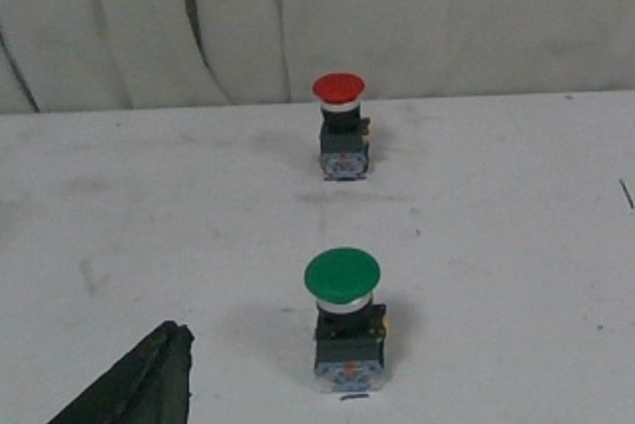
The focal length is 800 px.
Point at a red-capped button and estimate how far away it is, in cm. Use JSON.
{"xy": [333, 88], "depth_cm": 57.5}
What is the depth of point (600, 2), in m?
0.653
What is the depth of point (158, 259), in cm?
52.9
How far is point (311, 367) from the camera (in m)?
0.443
